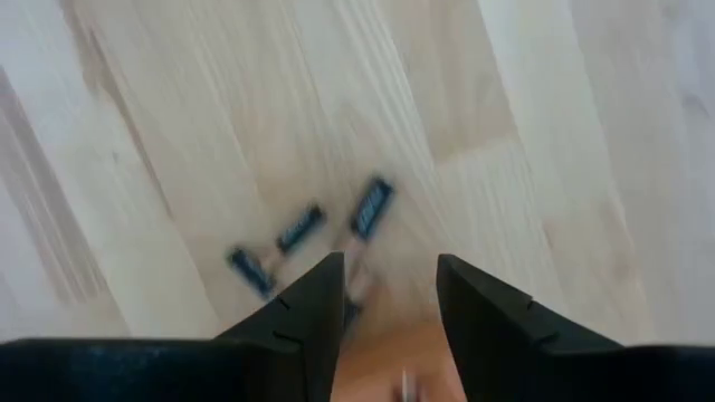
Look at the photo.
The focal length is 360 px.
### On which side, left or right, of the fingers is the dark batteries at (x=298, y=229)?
left

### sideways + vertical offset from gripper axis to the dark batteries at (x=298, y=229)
1.7 inches to the left / 0.9 inches down

